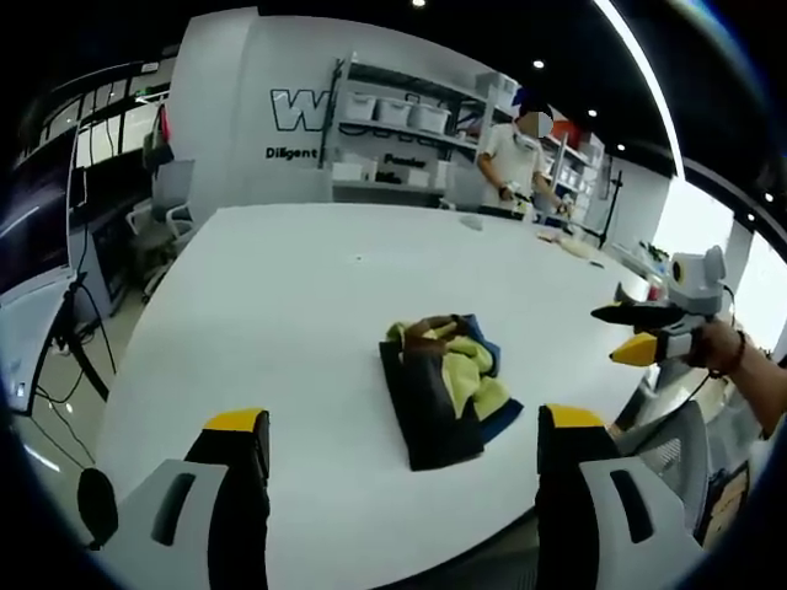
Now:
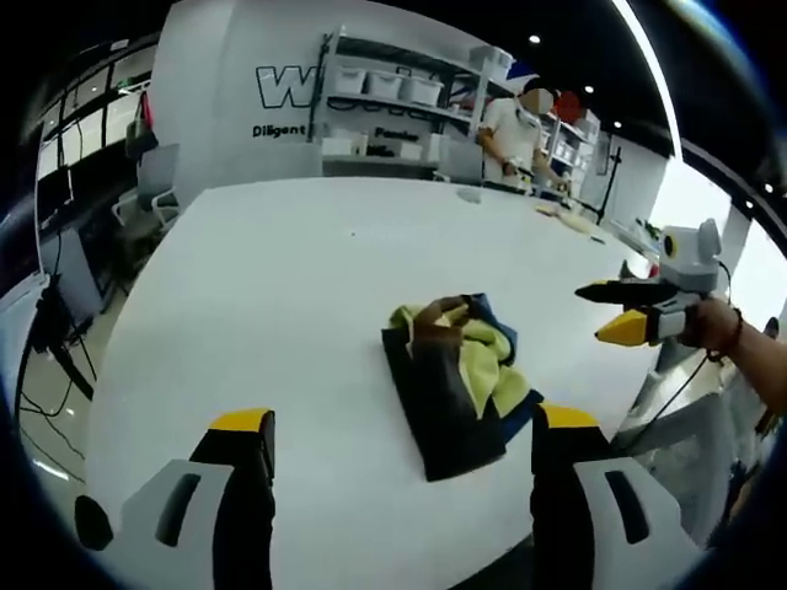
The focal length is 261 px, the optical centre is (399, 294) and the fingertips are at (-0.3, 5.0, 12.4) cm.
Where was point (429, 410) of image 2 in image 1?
[415, 410]
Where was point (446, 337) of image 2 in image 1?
[431, 347]
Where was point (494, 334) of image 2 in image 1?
[477, 349]
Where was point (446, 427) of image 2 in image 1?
[429, 425]
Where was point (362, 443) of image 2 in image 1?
[356, 438]
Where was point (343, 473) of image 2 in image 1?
[338, 463]
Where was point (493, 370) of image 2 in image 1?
[474, 378]
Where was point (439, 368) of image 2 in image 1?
[424, 373]
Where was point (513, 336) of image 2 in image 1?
[496, 351]
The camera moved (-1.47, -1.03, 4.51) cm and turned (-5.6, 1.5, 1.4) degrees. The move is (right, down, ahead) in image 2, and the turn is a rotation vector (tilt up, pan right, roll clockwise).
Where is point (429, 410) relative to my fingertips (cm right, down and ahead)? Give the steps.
Same point in image 1: (415, 410)
Lens distortion: small
With the camera's turn undone = (415, 410) rotated by (5.6, -1.5, -1.4) degrees = (410, 380)
Disparity in y = 380 - 410 = -30 px
Pixels from centre = 380 - 294 = 86 px
Depth = (focal length × move down - pixels from centre × move ahead) / disparity = (261 × (-1.03) - 86 × 4.51) / (-30) = (-268.83 - 387.86) / (-30) = -656.69 / (-30) = 21.9 cm
Right of the camera ≈ 2.7 cm
Down from the camera ≈ 10.5 cm
Offset = (right, down, depth) - fingertips = (2.7, 10.5, 21.9) - (-0.3, 5.0, 12.4) = (3.0, 5.5, 9.5) cm
Is that point where the fingertips would close? no
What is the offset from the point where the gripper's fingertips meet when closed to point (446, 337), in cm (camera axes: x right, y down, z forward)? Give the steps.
Same point in image 1: (431, 347)
Lens distortion: too large to triangulate
Depth ≈ 23.4 cm
Right of the camera = (x - centre x) × depth / focal length = (446 - 399) × 23.4 / 261 = 4.2 cm
Down from the camera = (y - centre y) × depth / focal length = (337 - 294) × 23.4 / 261 = 3.9 cm
Offset = (right, down, depth) - fingertips = (4.2, 3.9, 23.4) - (-0.3, 5.0, 12.4) = (4.5, -1.1, 11.0) cm
Is that point where the fingertips would close? no
